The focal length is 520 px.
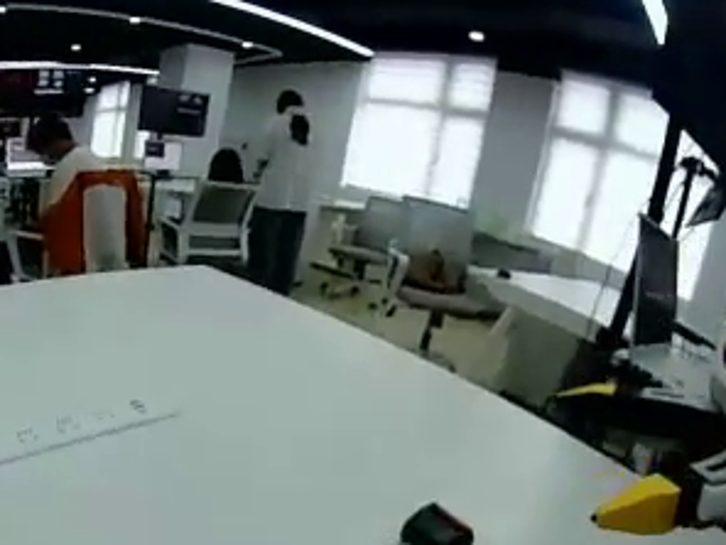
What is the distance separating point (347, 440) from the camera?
526 millimetres

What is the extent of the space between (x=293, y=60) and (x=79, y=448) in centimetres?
666.6

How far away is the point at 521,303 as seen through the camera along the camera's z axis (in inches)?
89.09

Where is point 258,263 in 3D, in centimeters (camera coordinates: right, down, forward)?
(-79.5, -7.7, 400.4)

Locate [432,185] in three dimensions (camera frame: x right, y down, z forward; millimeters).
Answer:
(728, -926, 5361)

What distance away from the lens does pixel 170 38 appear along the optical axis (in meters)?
5.88

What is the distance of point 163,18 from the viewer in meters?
5.08

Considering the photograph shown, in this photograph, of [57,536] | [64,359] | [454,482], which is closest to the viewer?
[57,536]

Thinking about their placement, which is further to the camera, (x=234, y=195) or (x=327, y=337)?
(x=234, y=195)

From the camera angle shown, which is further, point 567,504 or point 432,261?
point 432,261

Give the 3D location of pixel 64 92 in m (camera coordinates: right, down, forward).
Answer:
(-1.863, -1.373, 2.986)

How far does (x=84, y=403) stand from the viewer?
476 millimetres

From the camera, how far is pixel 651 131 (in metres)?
4.07

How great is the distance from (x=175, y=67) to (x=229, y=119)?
3.577 ft

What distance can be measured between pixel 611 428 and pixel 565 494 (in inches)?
9.85

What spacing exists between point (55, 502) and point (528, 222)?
4.83 metres

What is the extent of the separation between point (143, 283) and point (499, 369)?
2430 millimetres

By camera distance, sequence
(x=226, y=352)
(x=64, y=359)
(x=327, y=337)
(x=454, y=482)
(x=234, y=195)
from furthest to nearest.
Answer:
(x=234, y=195)
(x=327, y=337)
(x=226, y=352)
(x=64, y=359)
(x=454, y=482)

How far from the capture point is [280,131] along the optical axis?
3.95 metres

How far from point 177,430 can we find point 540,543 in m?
0.37

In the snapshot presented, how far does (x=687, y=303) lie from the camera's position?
373.2 centimetres

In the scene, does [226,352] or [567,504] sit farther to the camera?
[226,352]

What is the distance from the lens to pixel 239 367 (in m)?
0.65
